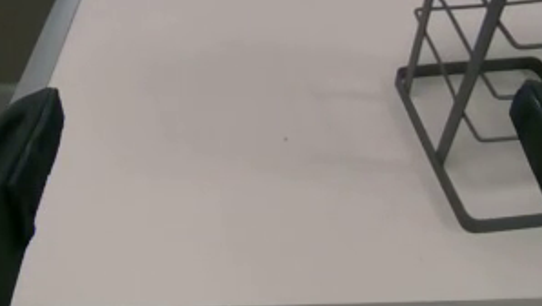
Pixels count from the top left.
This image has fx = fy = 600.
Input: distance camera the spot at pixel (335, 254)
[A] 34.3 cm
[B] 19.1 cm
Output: A
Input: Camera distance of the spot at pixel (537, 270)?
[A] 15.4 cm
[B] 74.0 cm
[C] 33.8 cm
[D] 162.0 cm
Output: C
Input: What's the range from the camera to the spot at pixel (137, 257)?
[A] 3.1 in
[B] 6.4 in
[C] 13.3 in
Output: C
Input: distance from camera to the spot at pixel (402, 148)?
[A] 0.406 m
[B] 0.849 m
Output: A
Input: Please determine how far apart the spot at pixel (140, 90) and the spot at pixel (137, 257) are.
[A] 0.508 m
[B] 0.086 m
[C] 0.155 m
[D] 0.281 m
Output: C
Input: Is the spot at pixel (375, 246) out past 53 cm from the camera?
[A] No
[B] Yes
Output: A
